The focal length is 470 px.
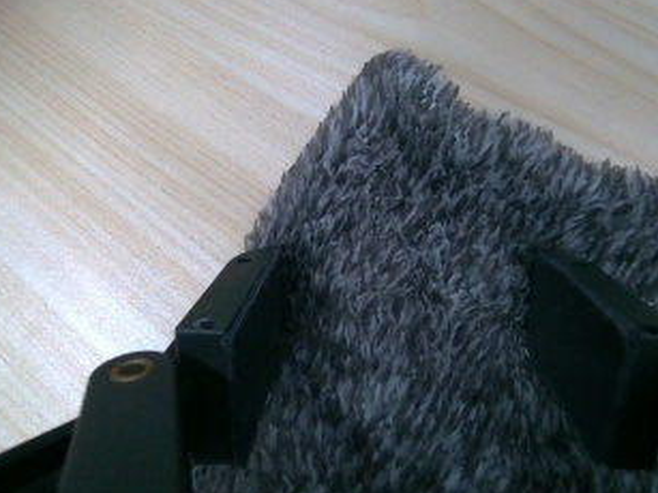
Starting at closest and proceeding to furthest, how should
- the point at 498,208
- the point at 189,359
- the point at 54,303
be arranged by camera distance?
1. the point at 189,359
2. the point at 498,208
3. the point at 54,303

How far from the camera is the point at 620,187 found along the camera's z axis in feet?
0.282

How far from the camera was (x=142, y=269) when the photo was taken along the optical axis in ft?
0.400

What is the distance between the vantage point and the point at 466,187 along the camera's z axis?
9.2cm

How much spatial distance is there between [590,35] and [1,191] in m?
0.175

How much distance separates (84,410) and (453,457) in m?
0.058

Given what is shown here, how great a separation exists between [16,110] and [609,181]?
0.160 metres

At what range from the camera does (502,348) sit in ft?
0.280

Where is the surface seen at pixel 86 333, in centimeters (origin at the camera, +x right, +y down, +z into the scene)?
(-5.9, 2.1, 11.7)

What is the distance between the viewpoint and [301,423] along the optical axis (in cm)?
8.4

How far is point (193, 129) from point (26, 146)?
4.9cm

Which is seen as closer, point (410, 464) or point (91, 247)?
point (410, 464)

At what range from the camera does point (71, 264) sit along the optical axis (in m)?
0.124

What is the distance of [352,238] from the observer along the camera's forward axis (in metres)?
0.094

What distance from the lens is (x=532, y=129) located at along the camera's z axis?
9.3cm

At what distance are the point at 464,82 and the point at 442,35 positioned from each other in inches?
0.72

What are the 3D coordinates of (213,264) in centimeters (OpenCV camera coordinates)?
(-2.9, 0.5, 12.0)

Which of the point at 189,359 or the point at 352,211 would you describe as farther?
the point at 352,211

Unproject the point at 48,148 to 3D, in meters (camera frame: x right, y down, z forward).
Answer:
(-0.080, -0.028, 0.138)

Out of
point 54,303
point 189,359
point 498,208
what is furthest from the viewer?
point 54,303

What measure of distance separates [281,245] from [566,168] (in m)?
0.059

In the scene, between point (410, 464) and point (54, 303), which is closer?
point (410, 464)

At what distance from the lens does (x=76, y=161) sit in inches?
5.33
